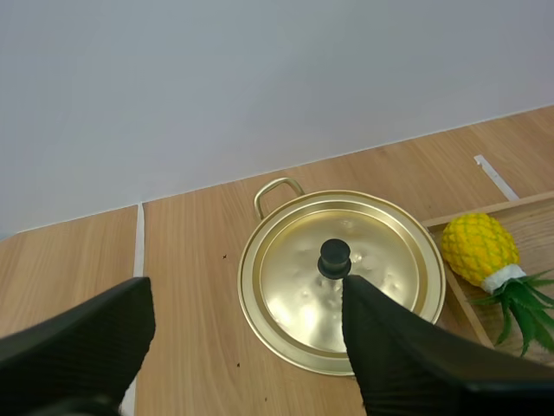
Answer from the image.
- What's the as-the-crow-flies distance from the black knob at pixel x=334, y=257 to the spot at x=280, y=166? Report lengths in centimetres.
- around 22.8cm
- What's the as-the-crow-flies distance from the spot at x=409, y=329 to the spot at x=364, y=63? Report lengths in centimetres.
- around 35.2cm
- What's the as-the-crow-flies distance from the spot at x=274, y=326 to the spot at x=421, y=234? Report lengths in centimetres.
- around 14.7cm
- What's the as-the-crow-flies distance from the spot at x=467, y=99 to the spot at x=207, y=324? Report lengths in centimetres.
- around 42.2cm
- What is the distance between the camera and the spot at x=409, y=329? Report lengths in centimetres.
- around 7.4cm
